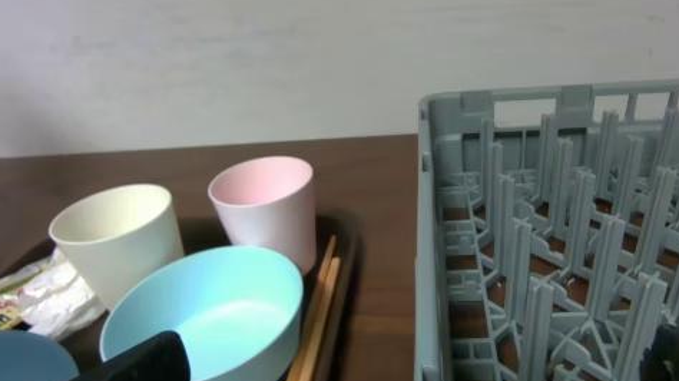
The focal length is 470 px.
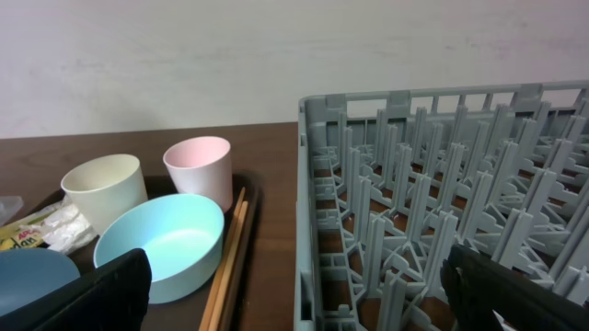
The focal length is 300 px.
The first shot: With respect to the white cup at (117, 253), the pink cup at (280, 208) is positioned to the right in the frame.
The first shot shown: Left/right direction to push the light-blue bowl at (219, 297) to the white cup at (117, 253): left.
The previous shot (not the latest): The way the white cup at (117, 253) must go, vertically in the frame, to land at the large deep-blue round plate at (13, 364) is down.
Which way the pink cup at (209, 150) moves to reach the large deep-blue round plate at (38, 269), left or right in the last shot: left.
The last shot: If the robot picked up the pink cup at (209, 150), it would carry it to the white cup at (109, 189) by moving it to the left in the frame.
